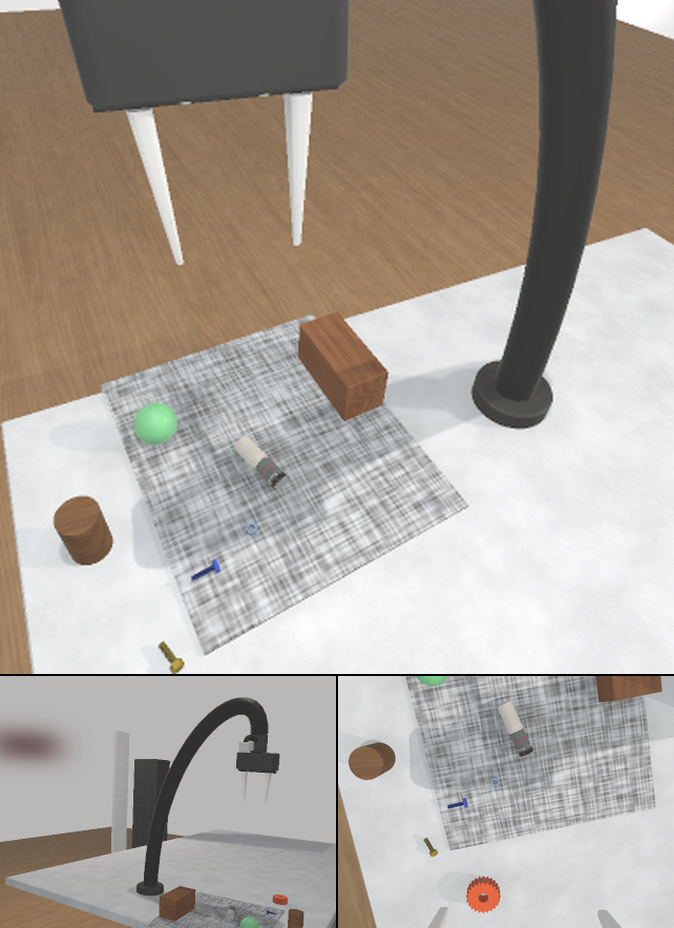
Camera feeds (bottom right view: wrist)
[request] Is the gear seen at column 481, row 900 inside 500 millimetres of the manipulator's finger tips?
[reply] Yes
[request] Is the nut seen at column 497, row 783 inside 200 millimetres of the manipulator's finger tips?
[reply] No
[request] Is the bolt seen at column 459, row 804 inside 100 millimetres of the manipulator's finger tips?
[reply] No
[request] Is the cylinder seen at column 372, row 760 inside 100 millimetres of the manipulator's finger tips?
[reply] No
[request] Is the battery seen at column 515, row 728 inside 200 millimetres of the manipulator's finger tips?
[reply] No
